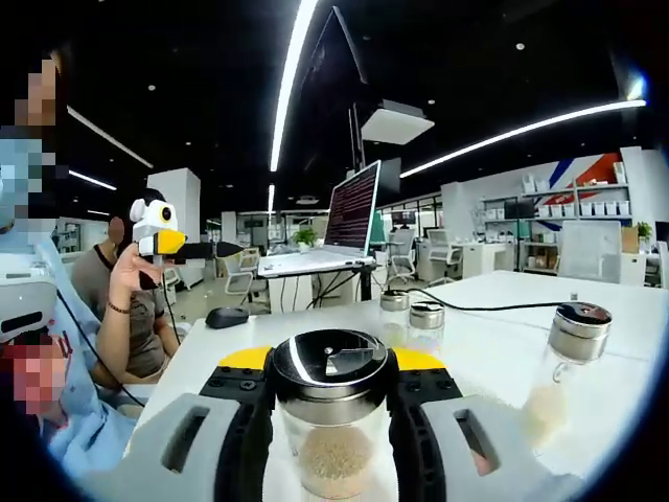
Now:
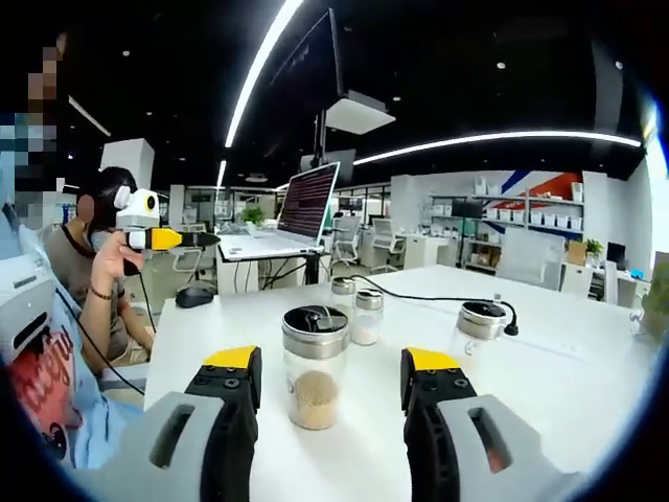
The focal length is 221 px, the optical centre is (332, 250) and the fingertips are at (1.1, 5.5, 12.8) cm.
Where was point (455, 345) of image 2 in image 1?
[543, 371]
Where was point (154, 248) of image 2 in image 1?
[160, 253]
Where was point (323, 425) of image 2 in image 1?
[345, 494]
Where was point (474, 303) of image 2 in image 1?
[564, 305]
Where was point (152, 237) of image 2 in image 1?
[158, 242]
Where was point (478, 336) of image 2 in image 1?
[577, 356]
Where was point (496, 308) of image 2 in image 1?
[600, 311]
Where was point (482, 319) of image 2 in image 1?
[586, 329]
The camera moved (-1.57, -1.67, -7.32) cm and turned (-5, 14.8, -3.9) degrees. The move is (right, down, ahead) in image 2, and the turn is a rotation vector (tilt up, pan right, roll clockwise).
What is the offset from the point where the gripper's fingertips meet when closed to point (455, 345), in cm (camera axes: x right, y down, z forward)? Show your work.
Match in image 1: (543, 371)
Lens distortion: too large to triangulate
Depth by eye ≈ 19.6 cm
Right of the camera ≈ 13.2 cm
Down from the camera ≈ 10.3 cm
Offset = (right, down, depth) − fingertips = (13.2, 10.3, 19.6) − (1.1, 5.5, 12.8) = (12.1, 4.8, 6.8) cm
Between the fingers? no
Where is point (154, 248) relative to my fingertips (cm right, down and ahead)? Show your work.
Match in image 1: (160, 253)
Lens distortion: noticeable, but triangulation still works here
Without the rotation = (160, 253) rotated by (5, -14.8, 3.9) degrees = (41, 214)
Shift in x = 41 − 154 = -113 px
Pixels from centre = 41 − 332 = -291 px
Depth = (focal length × move right − pixels from centre × move ahead) ÷ shift = (221 × (-1.57) − (-291) × (-7.32)) ÷ (-113) = (-346.97 − 2130.12) ÷ (-113) = -2477.09 ÷ (-113) = 21.9 cm
Right of the camera ≈ -23.4 cm
Down from the camera ≈ -0.3 cm
Offset = (right, down, depth) − fingertips = (-23.4, -0.3, 21.9) − (1.1, 5.5, 12.8) = (-24.5, -5.8, 9.1) cm
Between the fingers? no
